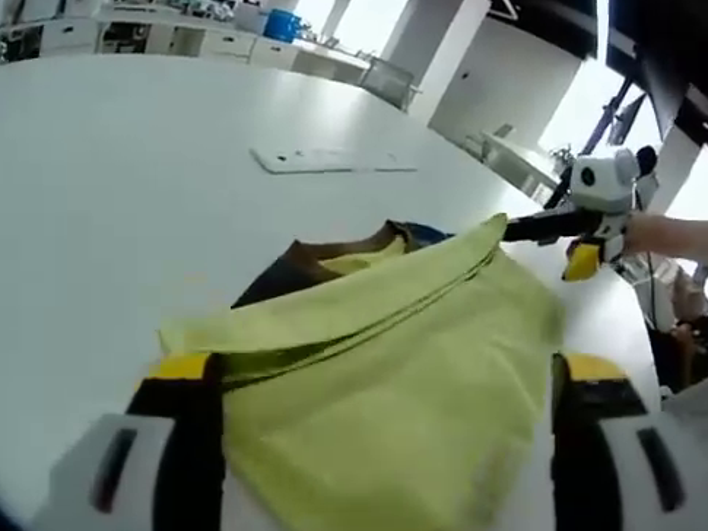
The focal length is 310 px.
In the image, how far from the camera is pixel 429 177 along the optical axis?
0.508m

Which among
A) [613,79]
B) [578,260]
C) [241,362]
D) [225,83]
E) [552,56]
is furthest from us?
[552,56]

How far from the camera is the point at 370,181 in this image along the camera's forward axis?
38.8cm

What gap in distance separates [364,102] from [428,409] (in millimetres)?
846

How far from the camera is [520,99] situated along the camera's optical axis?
390.0 cm

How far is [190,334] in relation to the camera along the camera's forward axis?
0.449 ft

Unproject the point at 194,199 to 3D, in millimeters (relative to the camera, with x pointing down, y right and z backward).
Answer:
(-51, -134, -228)

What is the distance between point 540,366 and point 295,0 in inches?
315.17

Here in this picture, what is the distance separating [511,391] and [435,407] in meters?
0.074

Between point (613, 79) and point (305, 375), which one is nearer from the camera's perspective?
point (305, 375)

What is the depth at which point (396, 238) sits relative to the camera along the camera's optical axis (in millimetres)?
296

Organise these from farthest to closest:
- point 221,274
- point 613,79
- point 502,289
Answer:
point 613,79 → point 502,289 → point 221,274

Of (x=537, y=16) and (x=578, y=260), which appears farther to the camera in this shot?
(x=537, y=16)

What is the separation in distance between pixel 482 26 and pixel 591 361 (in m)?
5.971

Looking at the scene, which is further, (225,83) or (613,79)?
(613,79)

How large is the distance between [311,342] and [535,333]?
0.748 feet

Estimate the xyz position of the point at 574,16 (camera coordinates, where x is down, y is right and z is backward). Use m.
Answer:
(-3.379, 3.008, -2.346)

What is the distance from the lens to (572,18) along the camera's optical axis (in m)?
2.403

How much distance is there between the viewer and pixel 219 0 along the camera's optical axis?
3462mm

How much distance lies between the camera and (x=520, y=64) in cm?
370.5

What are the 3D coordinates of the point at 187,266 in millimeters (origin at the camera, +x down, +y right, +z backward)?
(3, -109, -181)

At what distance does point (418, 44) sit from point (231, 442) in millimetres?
4863

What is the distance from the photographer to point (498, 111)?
417.1 cm
